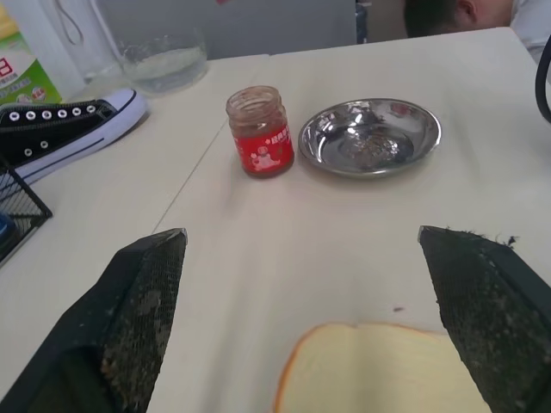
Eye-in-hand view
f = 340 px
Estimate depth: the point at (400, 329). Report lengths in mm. Its depth is about 204 millimeters.
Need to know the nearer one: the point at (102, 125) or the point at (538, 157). It's the point at (538, 157).
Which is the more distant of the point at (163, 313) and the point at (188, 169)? the point at (188, 169)
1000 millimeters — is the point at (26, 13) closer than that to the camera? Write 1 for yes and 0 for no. 1
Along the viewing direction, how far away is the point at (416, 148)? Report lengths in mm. I'd say 331 millimeters.
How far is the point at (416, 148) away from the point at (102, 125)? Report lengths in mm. Just about 413 millimeters.
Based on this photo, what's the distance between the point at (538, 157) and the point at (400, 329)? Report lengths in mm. The distance is about 219 millimeters.
